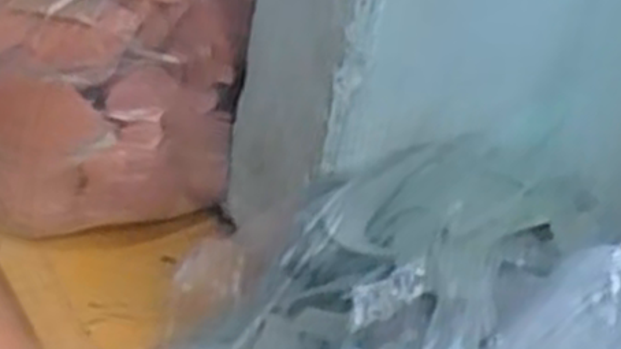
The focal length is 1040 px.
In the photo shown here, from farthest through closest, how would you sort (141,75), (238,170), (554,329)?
(238,170), (141,75), (554,329)

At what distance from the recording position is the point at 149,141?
2.271ft

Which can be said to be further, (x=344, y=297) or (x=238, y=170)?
(x=238, y=170)

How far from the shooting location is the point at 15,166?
71.6cm

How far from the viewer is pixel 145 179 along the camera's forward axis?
0.71 m

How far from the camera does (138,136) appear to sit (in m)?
0.69

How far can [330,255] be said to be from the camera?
2.195 ft

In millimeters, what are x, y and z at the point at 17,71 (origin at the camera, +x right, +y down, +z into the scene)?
(-199, -70, 685)

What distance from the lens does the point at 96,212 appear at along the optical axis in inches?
28.37

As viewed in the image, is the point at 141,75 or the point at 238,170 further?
the point at 238,170

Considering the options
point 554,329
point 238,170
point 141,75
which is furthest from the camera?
point 238,170

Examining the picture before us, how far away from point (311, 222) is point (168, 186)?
13.3 cm

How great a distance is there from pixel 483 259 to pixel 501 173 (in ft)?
0.21

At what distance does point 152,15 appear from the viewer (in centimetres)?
68.8

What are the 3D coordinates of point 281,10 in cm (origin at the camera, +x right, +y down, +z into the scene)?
(-2.0, -10.8, 68.3)

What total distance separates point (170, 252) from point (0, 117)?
0.17 metres

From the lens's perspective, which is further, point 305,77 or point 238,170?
point 238,170

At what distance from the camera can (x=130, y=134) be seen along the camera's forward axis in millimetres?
688

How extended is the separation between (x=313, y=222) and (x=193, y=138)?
126 mm

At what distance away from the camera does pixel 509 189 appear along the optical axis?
0.67m

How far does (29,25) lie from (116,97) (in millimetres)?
77

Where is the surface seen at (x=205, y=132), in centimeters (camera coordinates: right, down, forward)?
(-7.4, -3.0, 73.1)

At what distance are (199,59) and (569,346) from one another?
11.76 inches
